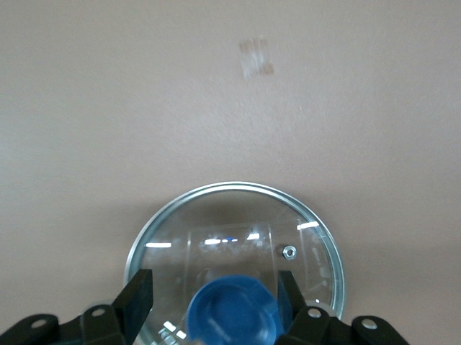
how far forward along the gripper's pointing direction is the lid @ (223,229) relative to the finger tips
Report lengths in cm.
6 cm

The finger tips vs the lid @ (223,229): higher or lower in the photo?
lower

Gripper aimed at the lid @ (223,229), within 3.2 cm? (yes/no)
yes

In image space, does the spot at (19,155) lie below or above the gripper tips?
above

